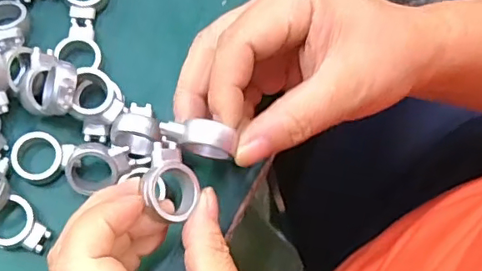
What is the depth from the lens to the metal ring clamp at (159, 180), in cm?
22.9
